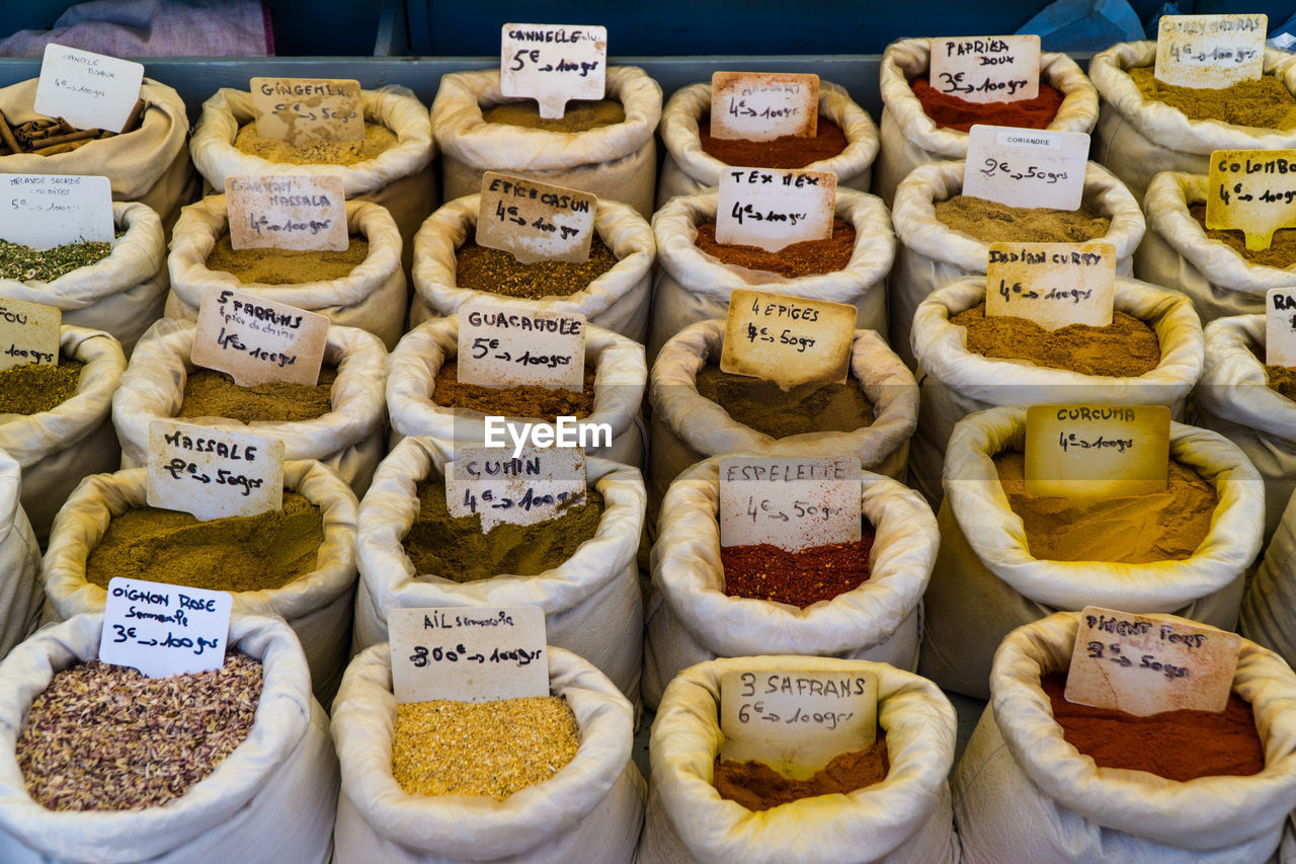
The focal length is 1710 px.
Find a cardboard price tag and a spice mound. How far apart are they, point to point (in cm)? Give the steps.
Cardboard price tag: pixel (1150, 663), depth ~ 141.1 cm
Spice mound: pixel (134, 732), depth ~ 134.3 cm
Offset in the image plane ~ 81.8 cm
Depth offset = 141.1 - 134.3 = 6.8 cm
Straight-line distance = sqrt(offset in the image plane**2 + depth offset**2) = sqrt(81.8**2 + 6.8**2) = 82.1 cm
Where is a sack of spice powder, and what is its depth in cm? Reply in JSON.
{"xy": [1079, 545], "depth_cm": 156.5}
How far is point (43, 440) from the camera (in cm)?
162.3
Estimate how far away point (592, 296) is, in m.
1.777
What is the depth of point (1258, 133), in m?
1.923
